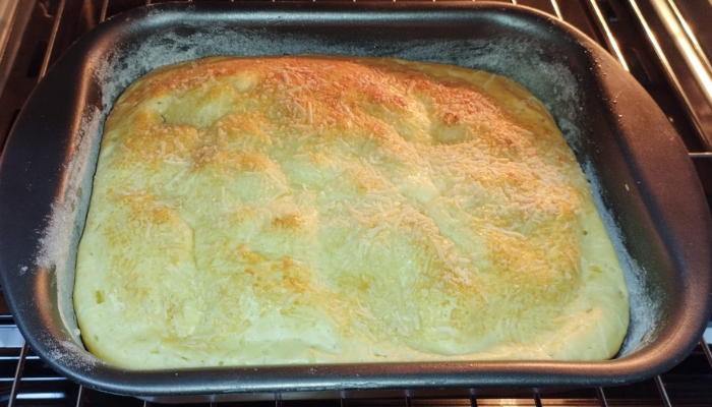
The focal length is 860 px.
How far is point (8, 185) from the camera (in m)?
0.462
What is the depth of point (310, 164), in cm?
49.9
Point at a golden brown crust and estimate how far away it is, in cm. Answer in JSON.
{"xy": [339, 219], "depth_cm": 48.2}
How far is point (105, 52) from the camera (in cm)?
53.7
